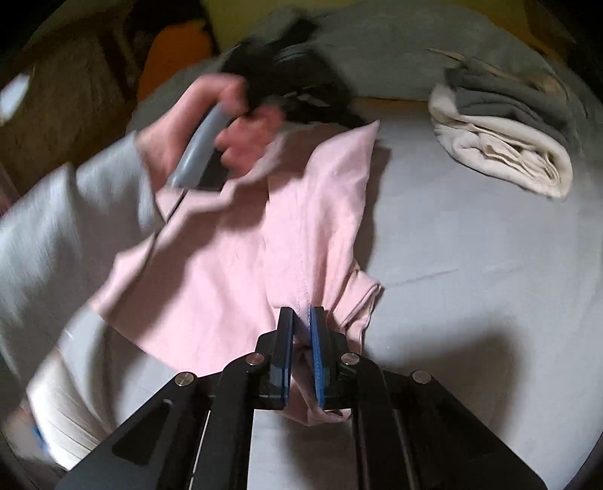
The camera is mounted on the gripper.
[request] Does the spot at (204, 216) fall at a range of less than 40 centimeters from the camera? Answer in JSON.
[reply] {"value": true}
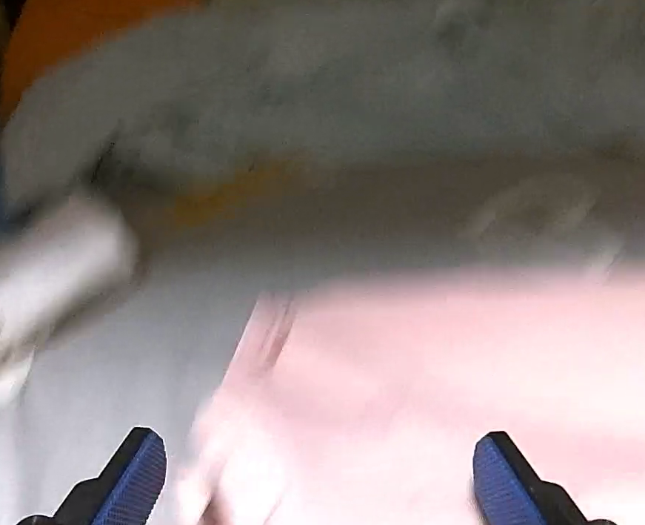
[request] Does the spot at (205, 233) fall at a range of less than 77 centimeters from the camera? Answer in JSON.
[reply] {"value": true}
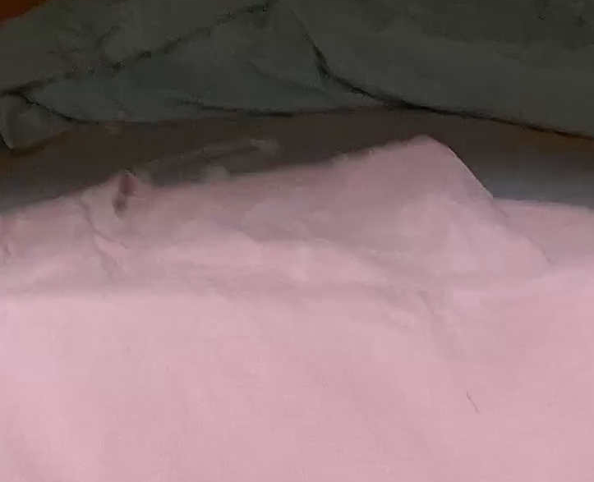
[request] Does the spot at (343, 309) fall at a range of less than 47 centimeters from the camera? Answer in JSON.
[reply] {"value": true}
